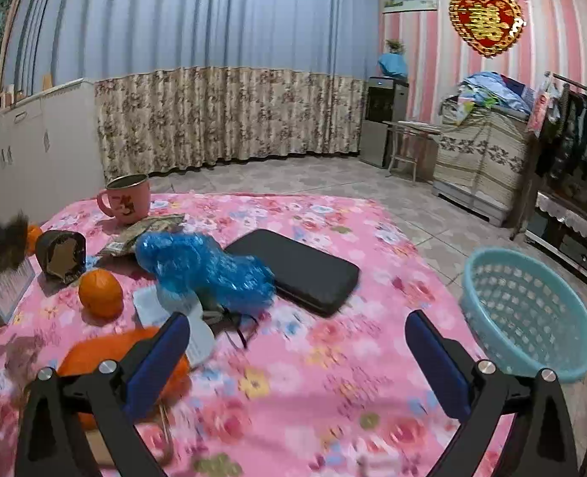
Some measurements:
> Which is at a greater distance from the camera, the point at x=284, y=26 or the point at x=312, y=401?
The point at x=284, y=26.
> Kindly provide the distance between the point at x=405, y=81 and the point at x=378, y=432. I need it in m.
Approx. 3.11 m.
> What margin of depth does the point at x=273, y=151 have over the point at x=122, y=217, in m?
Approx. 2.25 m.
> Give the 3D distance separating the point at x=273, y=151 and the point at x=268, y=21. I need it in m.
Approx. 1.40 m.
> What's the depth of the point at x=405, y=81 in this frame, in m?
Approx. 2.32 m.
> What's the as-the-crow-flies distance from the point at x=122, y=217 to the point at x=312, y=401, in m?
Approx. 0.38 m.
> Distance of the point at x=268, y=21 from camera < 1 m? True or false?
False.
